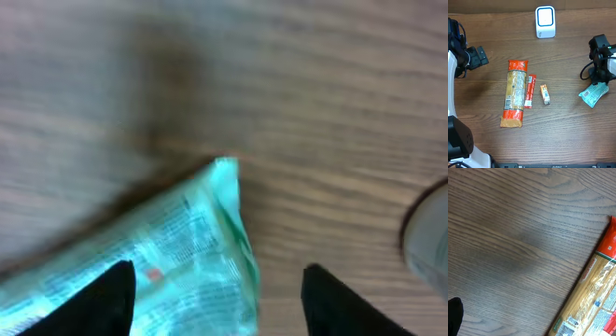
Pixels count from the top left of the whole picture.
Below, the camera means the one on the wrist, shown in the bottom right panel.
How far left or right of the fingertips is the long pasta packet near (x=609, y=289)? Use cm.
I'd say 11.7 cm right.
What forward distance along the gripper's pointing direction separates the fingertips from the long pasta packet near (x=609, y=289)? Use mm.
130 mm from the fingertips.
